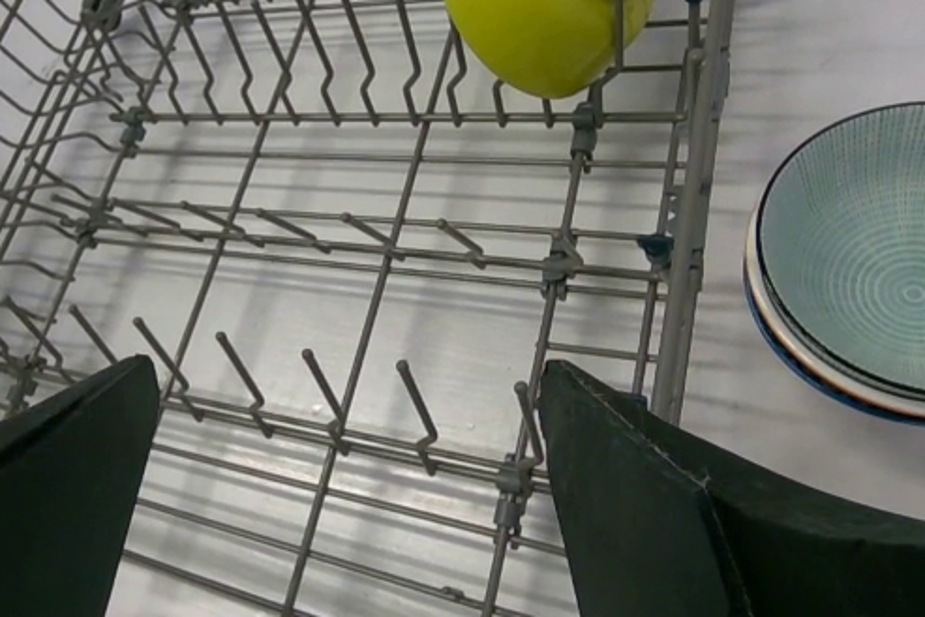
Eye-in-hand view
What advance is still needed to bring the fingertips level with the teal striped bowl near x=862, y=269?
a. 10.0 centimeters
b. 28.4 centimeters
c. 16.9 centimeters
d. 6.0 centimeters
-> a.
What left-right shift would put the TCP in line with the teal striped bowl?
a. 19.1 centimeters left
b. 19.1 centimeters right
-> b.
